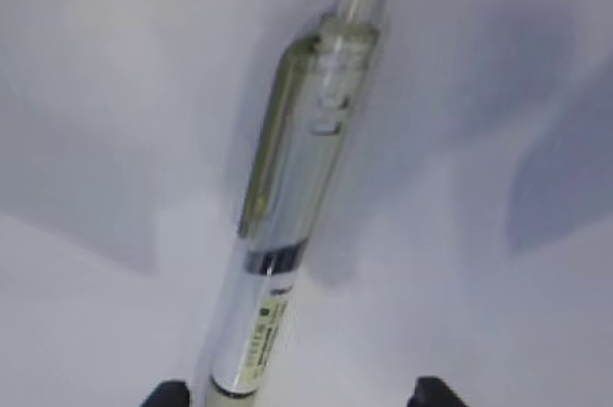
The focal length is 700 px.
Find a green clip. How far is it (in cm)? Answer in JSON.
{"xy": [274, 132], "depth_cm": 13.3}
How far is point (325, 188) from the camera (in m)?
0.139
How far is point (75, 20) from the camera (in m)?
0.133
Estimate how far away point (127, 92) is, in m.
0.139
